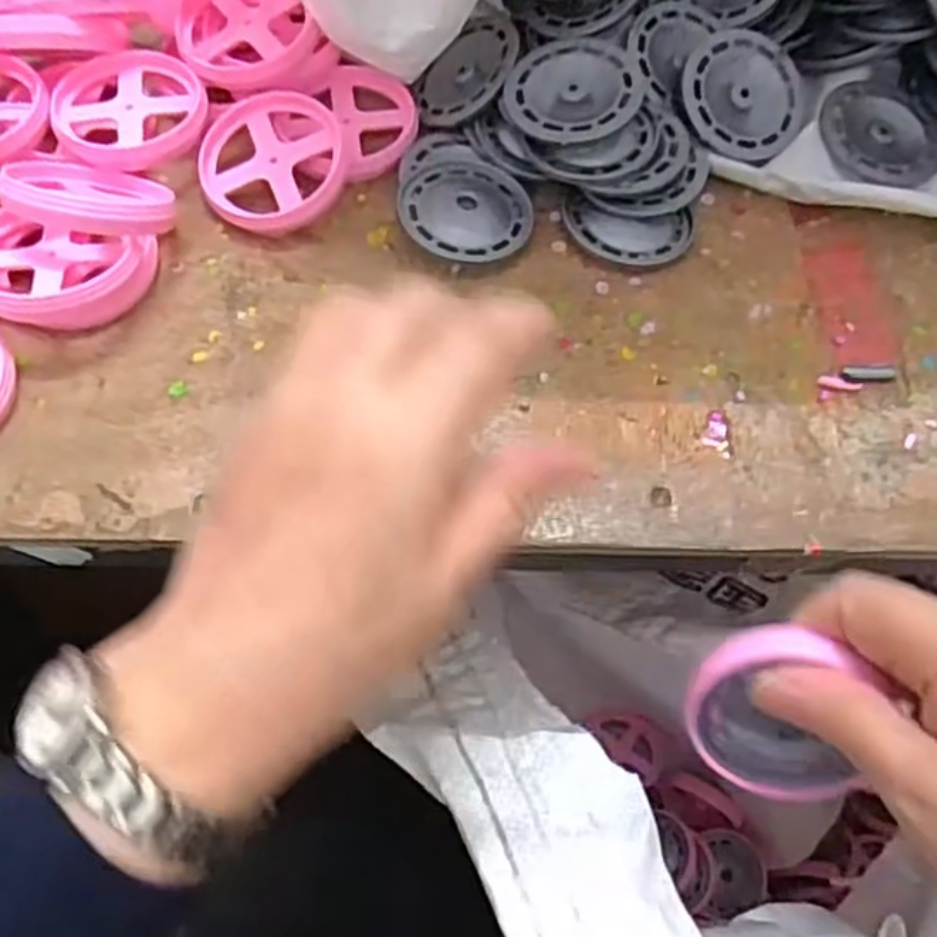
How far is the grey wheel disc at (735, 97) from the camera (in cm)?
39.5
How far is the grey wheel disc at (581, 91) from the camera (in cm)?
38.0
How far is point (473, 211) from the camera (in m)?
0.376
